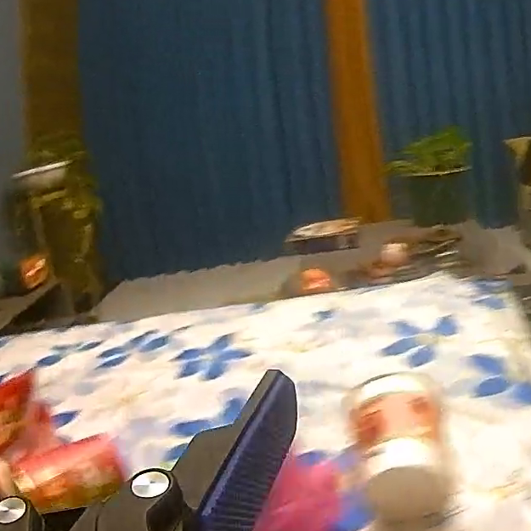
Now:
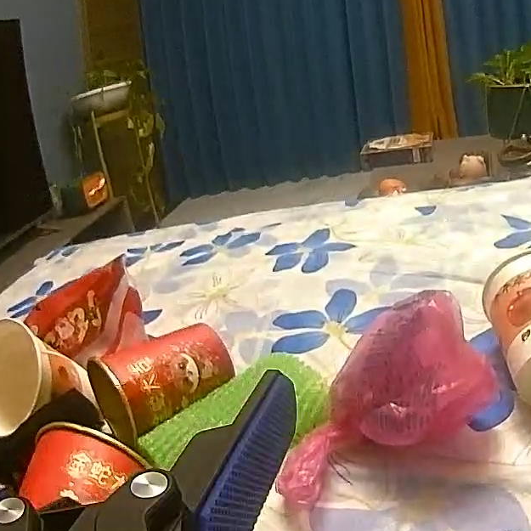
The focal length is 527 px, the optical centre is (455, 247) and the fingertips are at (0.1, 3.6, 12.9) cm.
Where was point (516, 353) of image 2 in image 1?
[363, 472]
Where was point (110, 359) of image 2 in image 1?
[23, 465]
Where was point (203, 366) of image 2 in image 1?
[104, 473]
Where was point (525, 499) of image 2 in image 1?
out of view
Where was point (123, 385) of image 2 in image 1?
[31, 490]
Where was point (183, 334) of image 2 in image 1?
[82, 446]
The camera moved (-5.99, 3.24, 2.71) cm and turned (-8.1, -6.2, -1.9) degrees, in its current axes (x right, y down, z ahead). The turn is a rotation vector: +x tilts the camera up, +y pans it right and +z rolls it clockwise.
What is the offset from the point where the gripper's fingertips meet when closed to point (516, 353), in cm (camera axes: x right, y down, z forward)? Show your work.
In image 1: (363, 472)
Lens distortion: too large to triangulate
Estimated depth: about 28.5 cm
Right of the camera: about 3.4 cm
Down from the camera: about 5.9 cm
From the fingertips = (right, down, depth) - fingertips = (3.4, 5.9, 28.5) - (0.1, 3.6, 12.9) = (3.3, 2.3, 15.6) cm
Between the fingers? no
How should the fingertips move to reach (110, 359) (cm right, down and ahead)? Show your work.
In image 1: (23, 465)
Lens distortion: too large to triangulate
Estimated depth: about 24.8 cm
Right of the camera: about -19.6 cm
Down from the camera: about 6.4 cm
From the fingertips = (right, down, depth) - fingertips = (-19.6, 6.4, 24.8) - (0.1, 3.6, 12.9) = (-19.7, 2.8, 11.9) cm
Between the fingers? no
